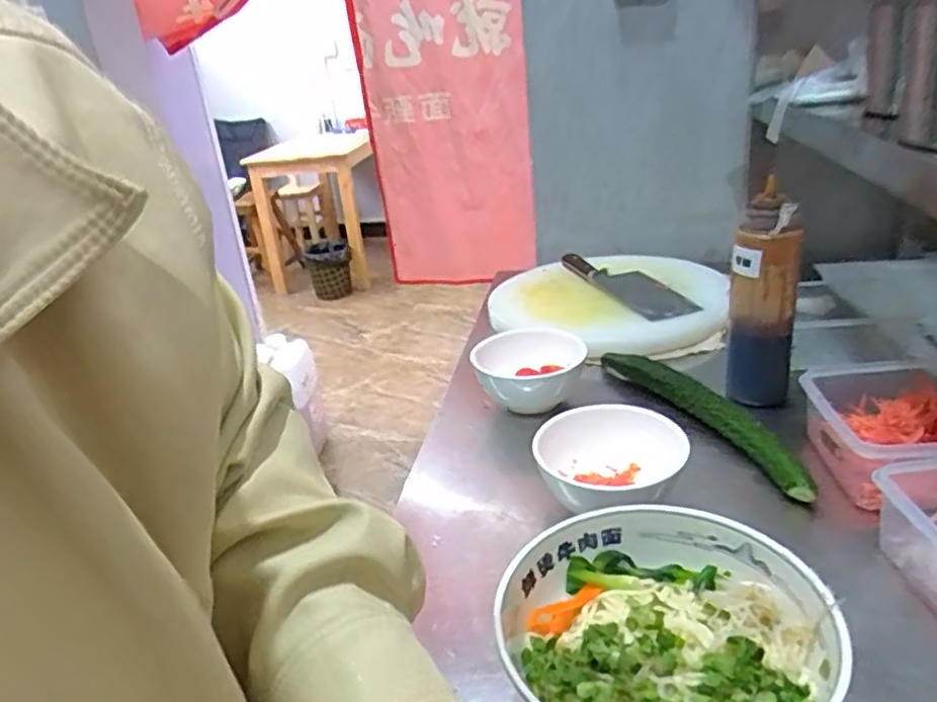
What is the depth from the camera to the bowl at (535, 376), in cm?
84.7
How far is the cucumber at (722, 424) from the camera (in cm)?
74.6
